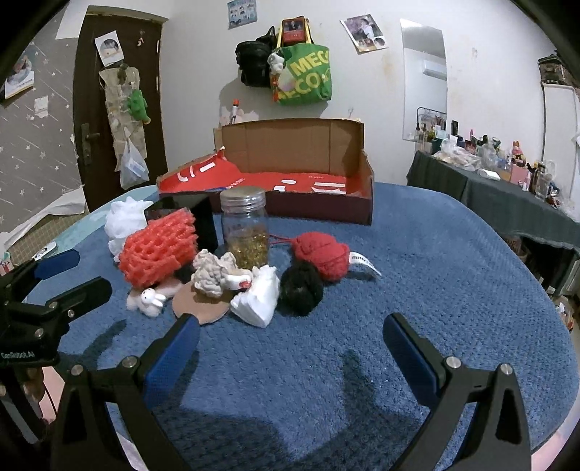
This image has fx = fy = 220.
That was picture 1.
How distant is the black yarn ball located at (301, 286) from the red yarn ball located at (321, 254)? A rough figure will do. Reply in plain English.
They're about 4 cm apart.
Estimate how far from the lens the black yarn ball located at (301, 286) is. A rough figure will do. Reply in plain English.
16 cm.
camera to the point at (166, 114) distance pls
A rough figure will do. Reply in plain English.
That's 129 cm.
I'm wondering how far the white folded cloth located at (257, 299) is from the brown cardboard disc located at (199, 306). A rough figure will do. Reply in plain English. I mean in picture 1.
Approximately 5 cm.
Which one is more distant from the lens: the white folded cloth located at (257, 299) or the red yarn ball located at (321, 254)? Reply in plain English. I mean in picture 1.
Probably the red yarn ball.
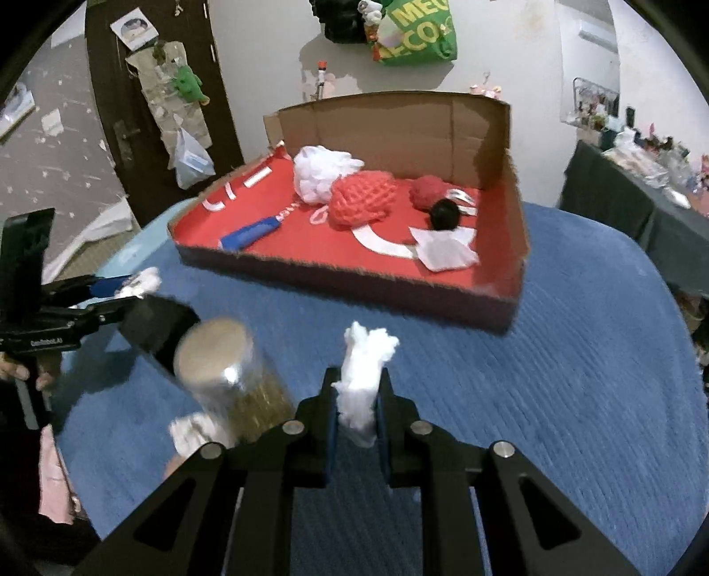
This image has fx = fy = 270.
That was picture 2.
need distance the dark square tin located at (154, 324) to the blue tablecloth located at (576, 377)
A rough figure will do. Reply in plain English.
28 cm or so.
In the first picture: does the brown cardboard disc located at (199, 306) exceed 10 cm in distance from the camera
yes
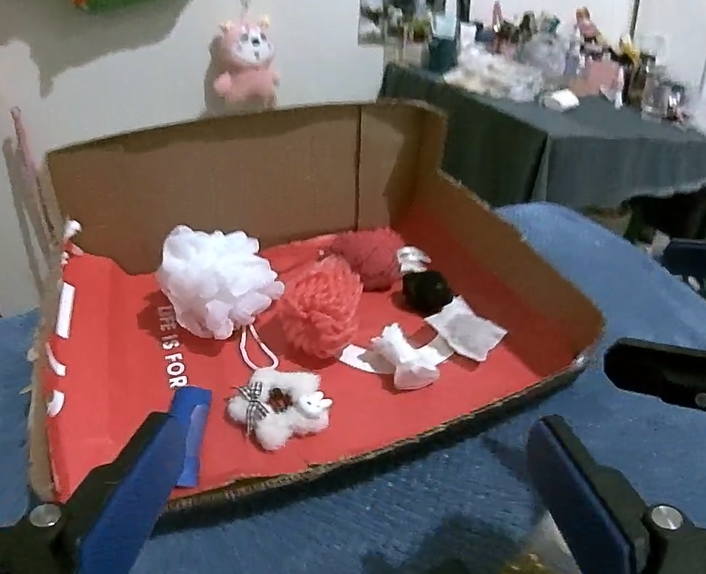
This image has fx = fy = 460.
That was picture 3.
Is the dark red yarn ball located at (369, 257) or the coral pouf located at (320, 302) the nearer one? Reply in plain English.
The coral pouf.
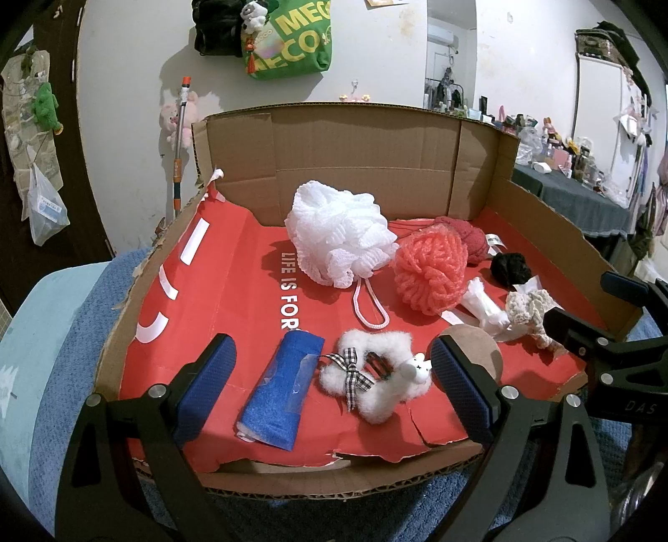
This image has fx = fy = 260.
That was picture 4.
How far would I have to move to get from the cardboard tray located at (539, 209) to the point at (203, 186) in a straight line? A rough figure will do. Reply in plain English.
roughly 35 cm
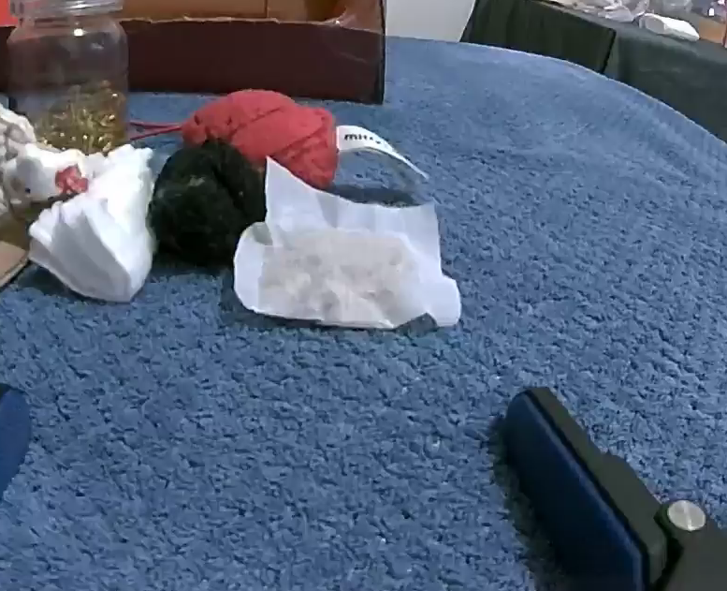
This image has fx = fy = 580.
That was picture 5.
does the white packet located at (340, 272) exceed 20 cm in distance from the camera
no
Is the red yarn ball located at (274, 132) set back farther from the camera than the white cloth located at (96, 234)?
yes
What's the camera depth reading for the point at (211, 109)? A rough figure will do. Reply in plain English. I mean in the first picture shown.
I'd estimate 124 cm.
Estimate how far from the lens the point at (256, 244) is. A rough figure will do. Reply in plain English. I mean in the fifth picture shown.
I'd say 14 cm.
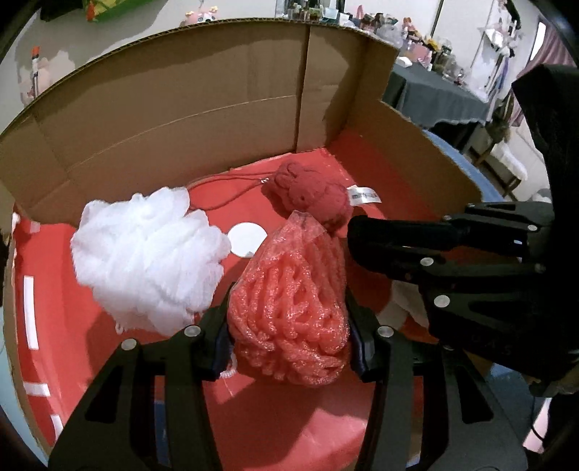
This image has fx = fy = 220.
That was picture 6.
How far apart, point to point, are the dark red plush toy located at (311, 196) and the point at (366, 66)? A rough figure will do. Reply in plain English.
Around 14 cm, point to point.
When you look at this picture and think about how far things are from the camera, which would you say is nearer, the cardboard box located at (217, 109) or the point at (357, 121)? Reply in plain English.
That's the cardboard box located at (217, 109).
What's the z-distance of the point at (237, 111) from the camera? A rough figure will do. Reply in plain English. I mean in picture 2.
It's 121 cm away.
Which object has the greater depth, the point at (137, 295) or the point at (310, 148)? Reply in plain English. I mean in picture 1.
Probably the point at (310, 148).
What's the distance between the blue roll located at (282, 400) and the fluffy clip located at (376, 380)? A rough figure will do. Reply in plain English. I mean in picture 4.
Approximately 5 cm.
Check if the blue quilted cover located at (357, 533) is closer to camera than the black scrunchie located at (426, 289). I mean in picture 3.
yes
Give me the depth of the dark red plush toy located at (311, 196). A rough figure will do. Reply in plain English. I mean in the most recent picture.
The camera is 17 cm from the dark red plush toy located at (311, 196).
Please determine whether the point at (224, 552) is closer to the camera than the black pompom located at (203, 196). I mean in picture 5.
yes
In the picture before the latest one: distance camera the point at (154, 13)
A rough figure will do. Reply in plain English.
That's 47 cm.
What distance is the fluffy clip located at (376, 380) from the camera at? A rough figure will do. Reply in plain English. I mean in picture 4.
Maybe 13 cm.
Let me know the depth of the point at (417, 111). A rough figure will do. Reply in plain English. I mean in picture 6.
About 59 cm.
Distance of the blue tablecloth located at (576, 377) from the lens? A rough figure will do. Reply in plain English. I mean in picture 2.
Approximately 14 cm.
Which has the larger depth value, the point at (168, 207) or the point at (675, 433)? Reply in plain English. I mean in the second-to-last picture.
The point at (168, 207) is deeper.
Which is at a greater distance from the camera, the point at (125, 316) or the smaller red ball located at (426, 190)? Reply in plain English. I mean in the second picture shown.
The smaller red ball located at (426, 190), by depth.
